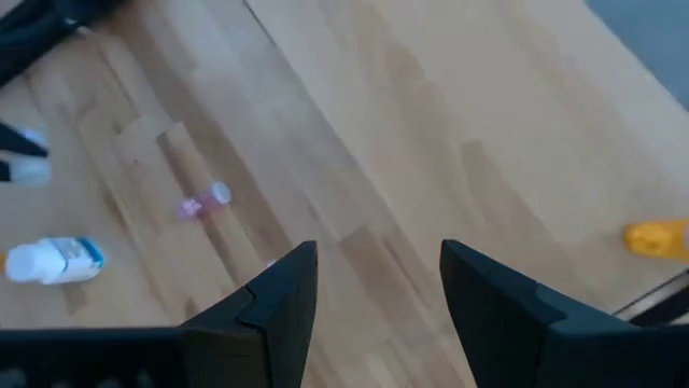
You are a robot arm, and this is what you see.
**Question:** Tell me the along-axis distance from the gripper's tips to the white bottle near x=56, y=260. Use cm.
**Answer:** About 23.8 cm

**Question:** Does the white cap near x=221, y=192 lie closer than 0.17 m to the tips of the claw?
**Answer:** Nope

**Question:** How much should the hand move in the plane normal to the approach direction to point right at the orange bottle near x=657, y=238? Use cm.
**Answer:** Right: 17.1 cm, down: 4.1 cm

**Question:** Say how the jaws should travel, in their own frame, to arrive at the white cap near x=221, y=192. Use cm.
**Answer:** Left: 16.7 cm, down: 8.7 cm, forward: 29.4 cm

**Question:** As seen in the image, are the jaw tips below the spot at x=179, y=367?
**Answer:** Nope

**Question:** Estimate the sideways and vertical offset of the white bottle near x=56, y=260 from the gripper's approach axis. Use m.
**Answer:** Left: 0.340 m, down: 0.147 m

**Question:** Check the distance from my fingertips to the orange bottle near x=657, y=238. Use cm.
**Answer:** About 19.6 cm

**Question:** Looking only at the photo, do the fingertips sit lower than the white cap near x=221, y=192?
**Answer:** Yep

